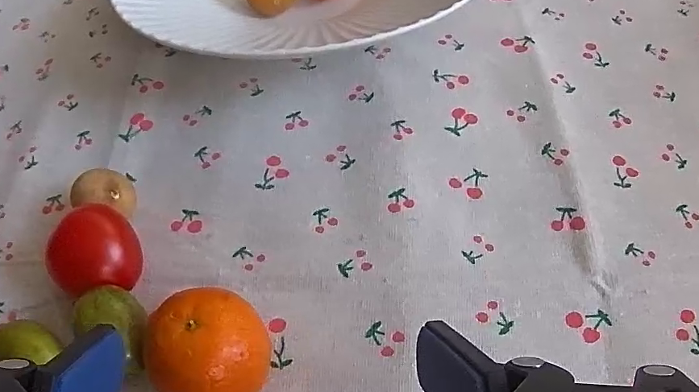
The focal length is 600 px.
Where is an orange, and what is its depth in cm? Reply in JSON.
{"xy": [208, 349], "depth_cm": 17.6}
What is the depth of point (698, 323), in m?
0.177
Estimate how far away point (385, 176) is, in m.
0.245
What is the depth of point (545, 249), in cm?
21.2
